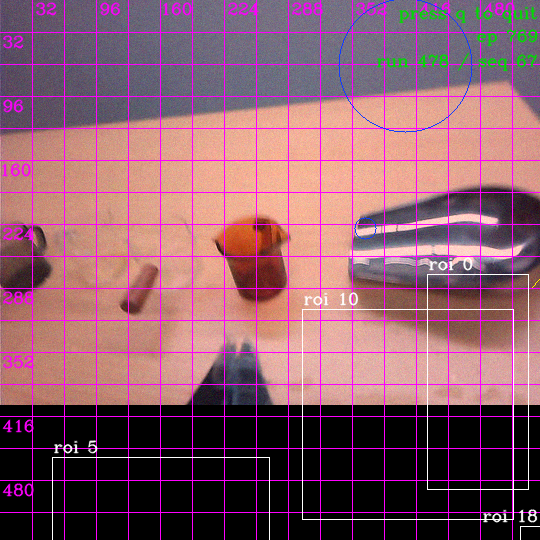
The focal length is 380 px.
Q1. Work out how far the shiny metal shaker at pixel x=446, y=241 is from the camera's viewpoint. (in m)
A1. 0.352 m

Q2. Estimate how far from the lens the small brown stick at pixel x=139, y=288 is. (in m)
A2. 0.335 m

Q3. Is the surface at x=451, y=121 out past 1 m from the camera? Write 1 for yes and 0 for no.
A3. 0

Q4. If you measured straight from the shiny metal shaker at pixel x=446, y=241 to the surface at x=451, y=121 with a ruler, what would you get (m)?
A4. 0.283 m

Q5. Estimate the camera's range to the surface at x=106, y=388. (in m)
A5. 0.312 m

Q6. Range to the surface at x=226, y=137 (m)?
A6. 0.664 m

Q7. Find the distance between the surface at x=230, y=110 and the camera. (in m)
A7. 0.756 m

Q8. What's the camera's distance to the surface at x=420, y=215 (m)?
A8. 0.373 m

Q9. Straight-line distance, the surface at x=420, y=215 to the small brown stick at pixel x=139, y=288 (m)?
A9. 0.269 m

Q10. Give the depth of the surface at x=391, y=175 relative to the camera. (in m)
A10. 0.484 m

